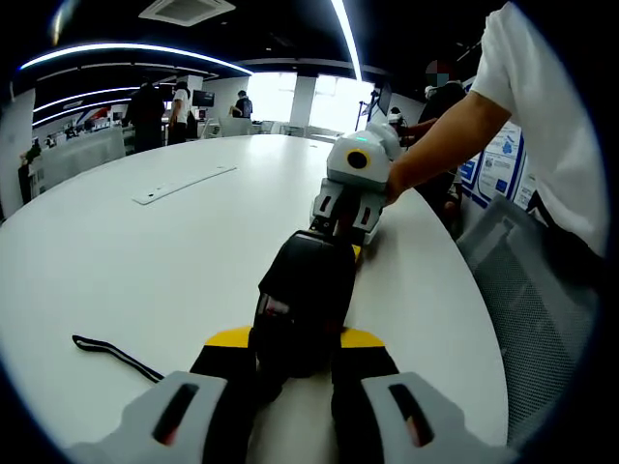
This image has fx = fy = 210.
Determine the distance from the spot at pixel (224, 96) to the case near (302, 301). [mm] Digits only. 7536
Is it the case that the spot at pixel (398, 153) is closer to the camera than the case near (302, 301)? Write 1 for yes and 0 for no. 0
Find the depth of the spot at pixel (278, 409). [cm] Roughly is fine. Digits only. 9
